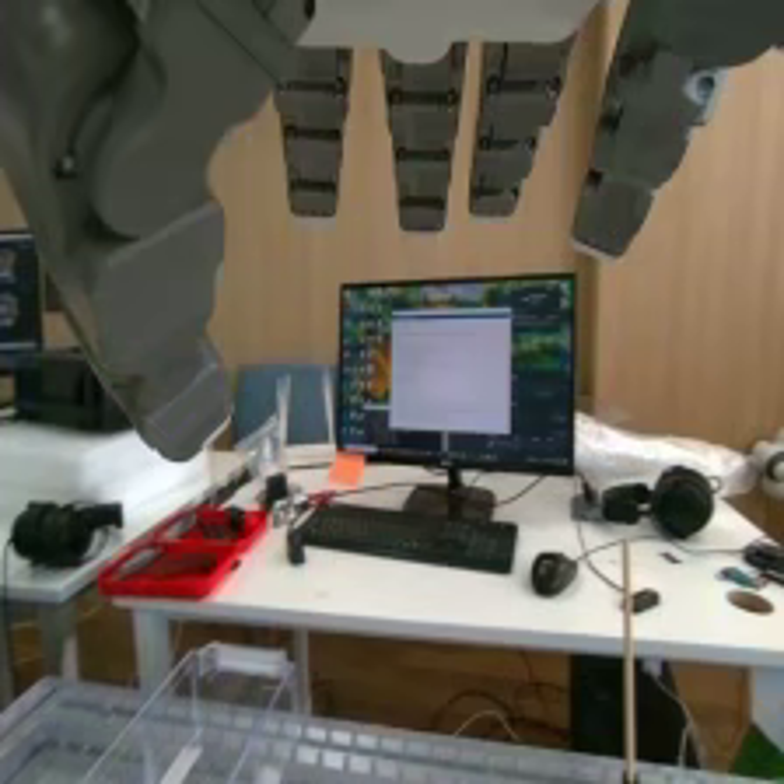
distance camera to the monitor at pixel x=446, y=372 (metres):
1.082
